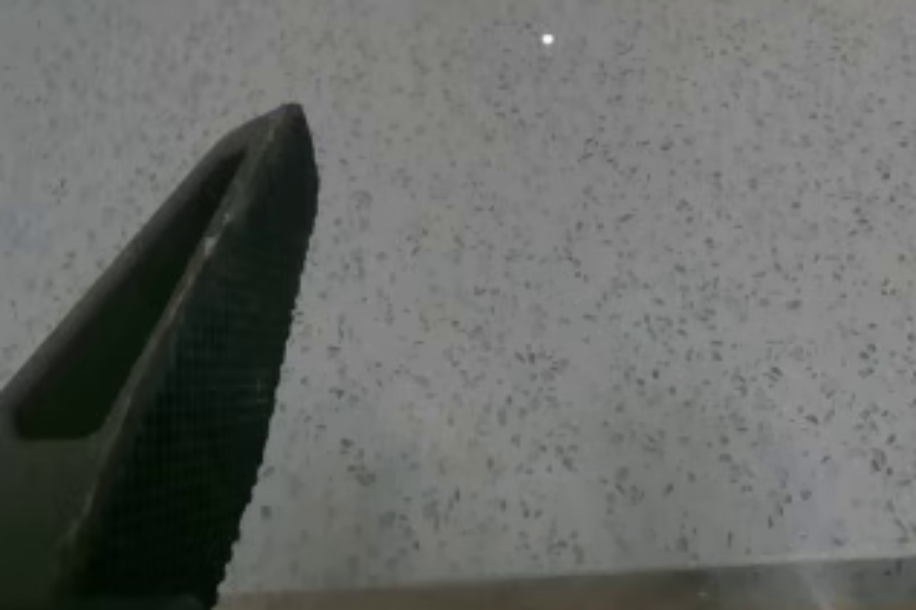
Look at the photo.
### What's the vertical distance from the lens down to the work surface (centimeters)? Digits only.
26.1

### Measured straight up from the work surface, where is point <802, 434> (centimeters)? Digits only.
0.0

